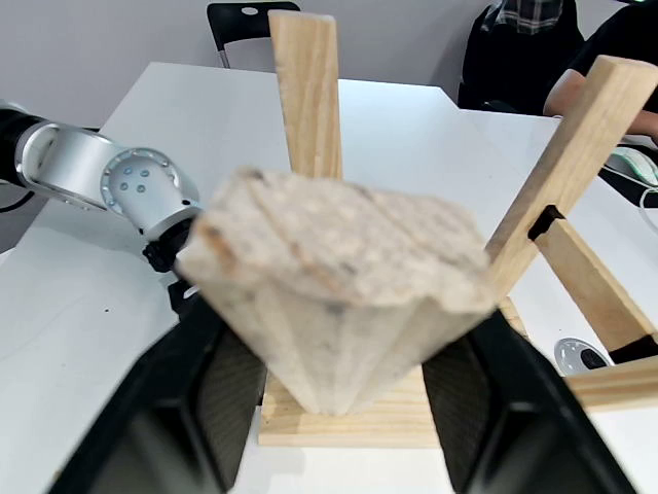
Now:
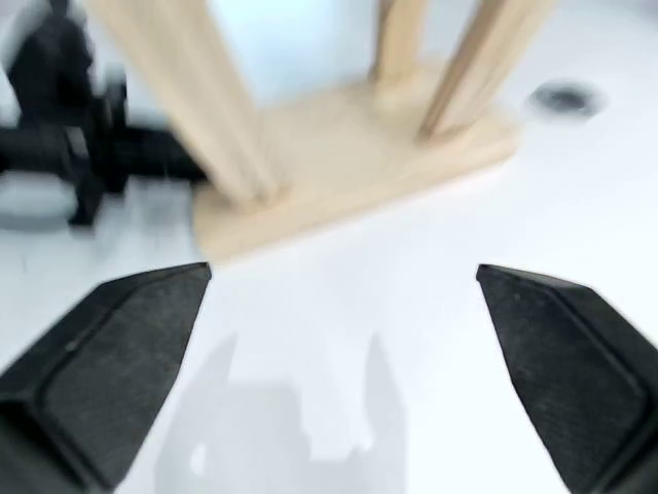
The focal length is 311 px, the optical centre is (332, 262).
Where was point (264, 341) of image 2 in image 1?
out of view
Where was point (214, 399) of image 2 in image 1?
out of view
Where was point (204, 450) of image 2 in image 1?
out of view
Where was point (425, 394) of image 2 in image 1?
out of view
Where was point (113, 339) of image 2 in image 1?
on the gripper
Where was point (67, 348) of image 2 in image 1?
on the gripper
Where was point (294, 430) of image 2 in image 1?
out of view
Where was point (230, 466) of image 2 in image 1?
out of view
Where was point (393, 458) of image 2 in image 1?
out of view
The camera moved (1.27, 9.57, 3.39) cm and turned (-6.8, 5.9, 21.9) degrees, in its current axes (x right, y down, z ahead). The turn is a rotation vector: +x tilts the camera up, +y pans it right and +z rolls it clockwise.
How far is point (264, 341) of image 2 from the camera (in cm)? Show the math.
Same point in image 1: out of view, so can't triangulate
Estimated depth ≈ 17.4 cm
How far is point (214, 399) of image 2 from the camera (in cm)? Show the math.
Same point in image 1: out of view, so can't triangulate
Estimated depth ≈ 16.0 cm
